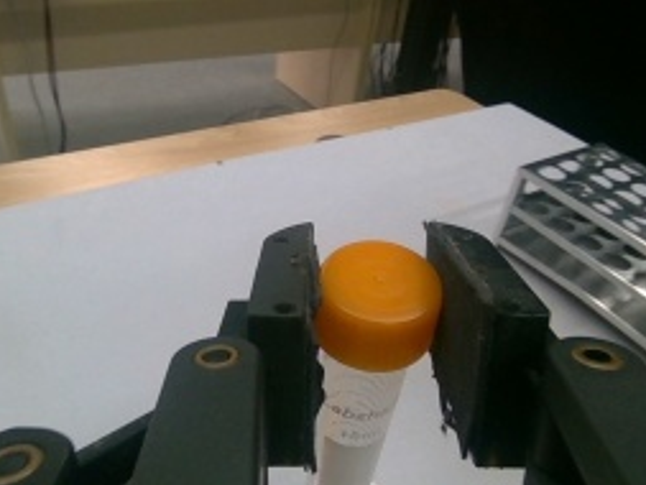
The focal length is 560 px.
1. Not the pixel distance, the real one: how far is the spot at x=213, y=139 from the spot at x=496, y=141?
11.9 inches
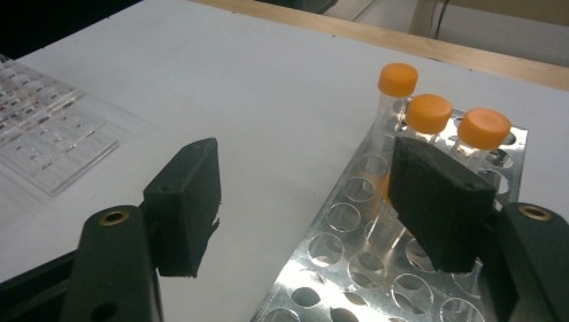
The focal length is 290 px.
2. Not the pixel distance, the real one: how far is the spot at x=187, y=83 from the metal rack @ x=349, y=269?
13.0 inches
